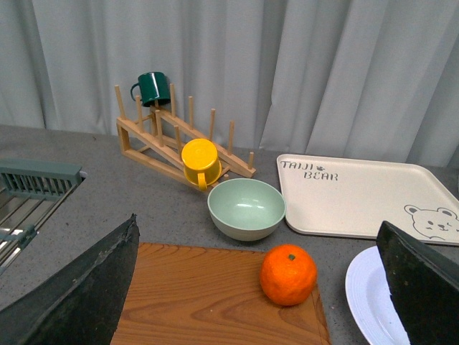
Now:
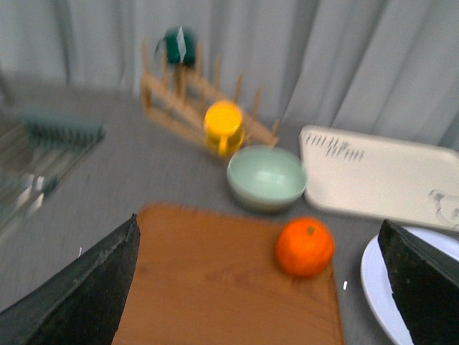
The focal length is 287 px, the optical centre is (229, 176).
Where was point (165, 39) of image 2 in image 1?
[138, 84]
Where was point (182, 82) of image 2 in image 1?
[158, 123]
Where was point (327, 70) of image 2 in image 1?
[294, 102]
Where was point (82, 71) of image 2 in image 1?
[58, 119]
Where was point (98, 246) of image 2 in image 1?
on the gripper
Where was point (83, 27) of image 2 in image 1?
[58, 78]
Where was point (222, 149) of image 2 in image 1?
[201, 184]
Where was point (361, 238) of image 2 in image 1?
[343, 259]
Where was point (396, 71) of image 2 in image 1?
[357, 98]
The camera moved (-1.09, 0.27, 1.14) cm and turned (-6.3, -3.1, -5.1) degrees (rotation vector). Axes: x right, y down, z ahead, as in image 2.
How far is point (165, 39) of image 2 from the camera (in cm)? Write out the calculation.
Match in image 1: (138, 84)
Lens distortion: small
Without the rotation = (138, 84) rotated by (6.3, 3.1, 5.1) degrees = (161, 42)
Parallax in x = 161 − 165 = -4 px, too small to triangulate
Estimated depth ≈ 67.5 cm
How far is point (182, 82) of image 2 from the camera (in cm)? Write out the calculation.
Match in image 1: (158, 123)
Lens distortion: small
Without the rotation = (158, 123) rotated by (6.3, 3.1, 5.1) degrees = (179, 85)
Parallax in x = 179 − 182 = -3 px, too small to triangulate
Estimated depth ≈ 68.6 cm
